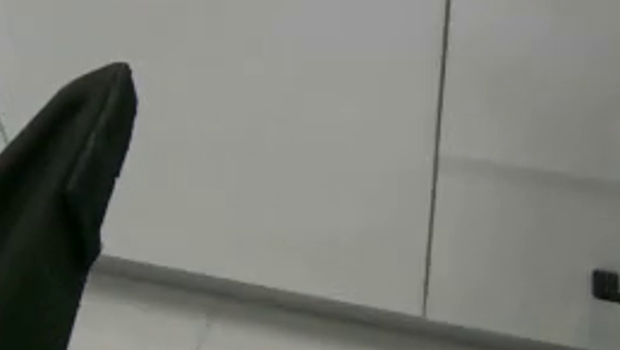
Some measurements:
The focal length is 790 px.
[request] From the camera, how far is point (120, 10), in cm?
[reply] Close to 57 cm.
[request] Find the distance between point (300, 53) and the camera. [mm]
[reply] The camera is 549 mm from point (300, 53).
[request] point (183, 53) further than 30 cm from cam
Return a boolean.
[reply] True
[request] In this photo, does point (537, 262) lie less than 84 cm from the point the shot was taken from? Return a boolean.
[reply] True
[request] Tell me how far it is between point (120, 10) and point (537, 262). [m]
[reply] Somewhere around 0.37 m.
